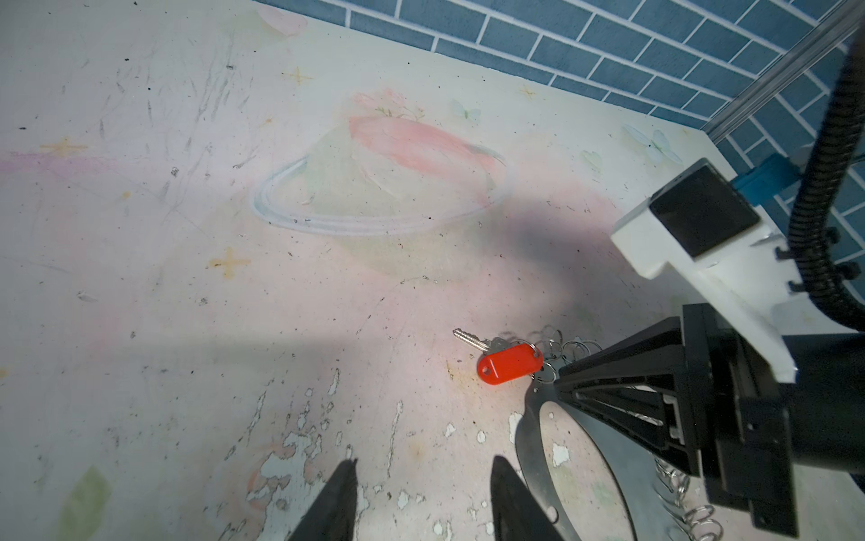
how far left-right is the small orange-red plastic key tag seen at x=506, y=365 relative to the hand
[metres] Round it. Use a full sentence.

For the fingers to line up with the small orange-red plastic key tag seen at x=506, y=365, the hand should shift 0.06 metres right.

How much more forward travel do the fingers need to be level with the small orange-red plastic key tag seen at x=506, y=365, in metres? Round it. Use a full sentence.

For the fingertips to be even with the small orange-red plastic key tag seen at x=506, y=365, the arm must advance 0.11 metres.

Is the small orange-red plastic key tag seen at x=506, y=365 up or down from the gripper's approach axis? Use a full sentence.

In the tool frame, pointing straight at the small orange-red plastic key tag seen at x=506, y=365 requires the gripper to move down.

